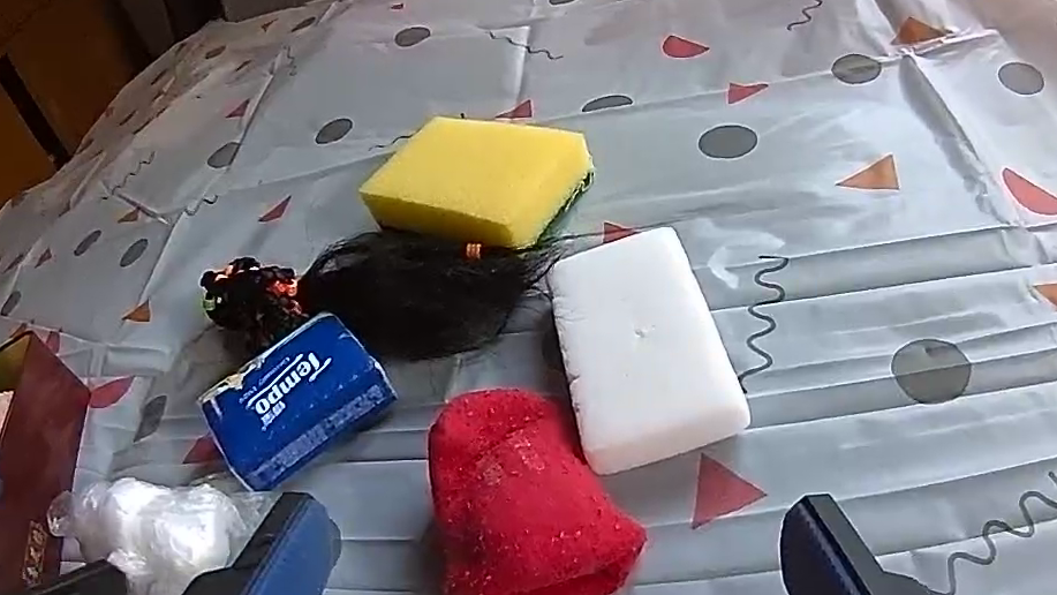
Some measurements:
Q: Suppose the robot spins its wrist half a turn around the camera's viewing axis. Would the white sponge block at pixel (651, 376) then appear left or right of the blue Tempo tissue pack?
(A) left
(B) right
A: A
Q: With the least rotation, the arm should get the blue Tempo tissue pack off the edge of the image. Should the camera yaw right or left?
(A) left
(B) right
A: B
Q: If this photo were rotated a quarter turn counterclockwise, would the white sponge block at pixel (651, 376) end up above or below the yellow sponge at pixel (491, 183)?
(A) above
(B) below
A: A
